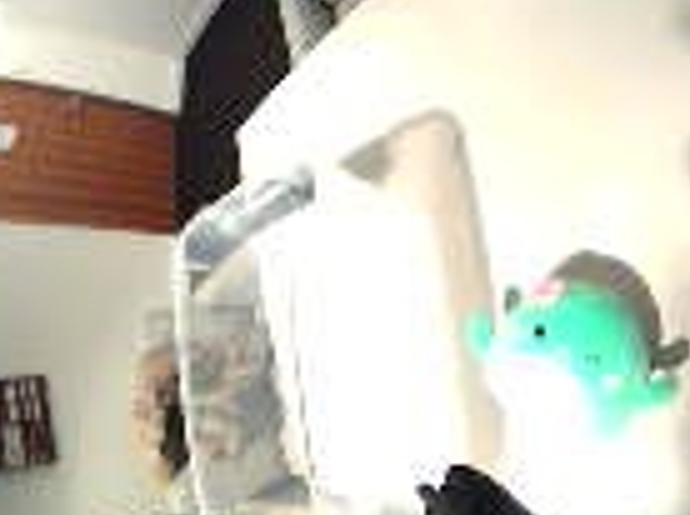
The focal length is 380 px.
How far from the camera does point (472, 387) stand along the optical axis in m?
0.36

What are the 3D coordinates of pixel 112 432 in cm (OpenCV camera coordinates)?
(-153.6, 104.5, 208.1)

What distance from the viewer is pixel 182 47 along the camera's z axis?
386.6cm

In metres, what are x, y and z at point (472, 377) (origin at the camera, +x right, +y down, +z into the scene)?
(0.131, 0.123, 0.362)

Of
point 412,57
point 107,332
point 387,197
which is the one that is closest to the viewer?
point 387,197

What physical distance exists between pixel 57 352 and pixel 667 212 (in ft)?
9.40

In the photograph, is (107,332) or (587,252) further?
(107,332)

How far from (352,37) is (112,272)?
2.65m

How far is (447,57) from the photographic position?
0.44m

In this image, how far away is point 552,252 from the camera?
322 millimetres

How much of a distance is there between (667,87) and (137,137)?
3.71m

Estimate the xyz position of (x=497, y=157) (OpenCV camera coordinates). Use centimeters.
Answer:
(15.6, -10.9, 37.6)

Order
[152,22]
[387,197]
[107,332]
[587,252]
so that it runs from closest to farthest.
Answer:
[587,252], [387,197], [107,332], [152,22]

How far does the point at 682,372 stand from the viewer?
221 mm

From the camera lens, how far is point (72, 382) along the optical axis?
81.24 inches

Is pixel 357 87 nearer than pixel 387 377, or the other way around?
pixel 387 377

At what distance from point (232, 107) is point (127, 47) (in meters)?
1.88

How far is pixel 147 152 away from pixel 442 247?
3453 mm

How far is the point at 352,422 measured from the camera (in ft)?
0.81

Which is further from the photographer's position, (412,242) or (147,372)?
(147,372)

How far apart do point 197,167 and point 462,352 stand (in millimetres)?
3158

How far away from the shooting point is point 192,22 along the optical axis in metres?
3.70

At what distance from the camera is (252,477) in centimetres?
45.5
